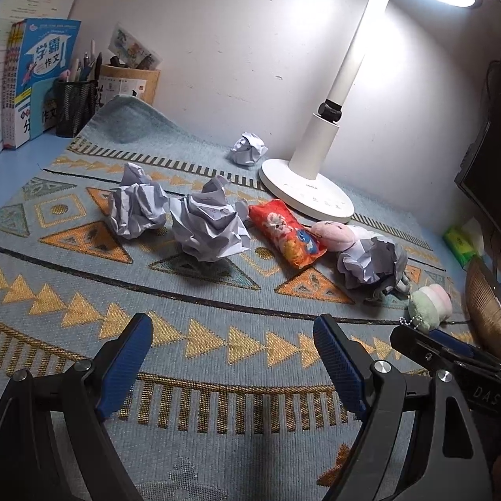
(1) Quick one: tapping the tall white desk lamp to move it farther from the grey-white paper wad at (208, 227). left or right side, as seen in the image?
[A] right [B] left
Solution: [B]
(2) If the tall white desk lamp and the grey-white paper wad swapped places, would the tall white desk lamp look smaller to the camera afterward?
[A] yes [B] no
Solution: [B]
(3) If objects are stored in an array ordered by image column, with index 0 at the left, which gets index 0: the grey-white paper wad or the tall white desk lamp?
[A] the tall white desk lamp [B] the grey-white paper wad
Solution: [B]
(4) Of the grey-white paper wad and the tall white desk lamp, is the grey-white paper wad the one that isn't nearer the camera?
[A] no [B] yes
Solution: [A]
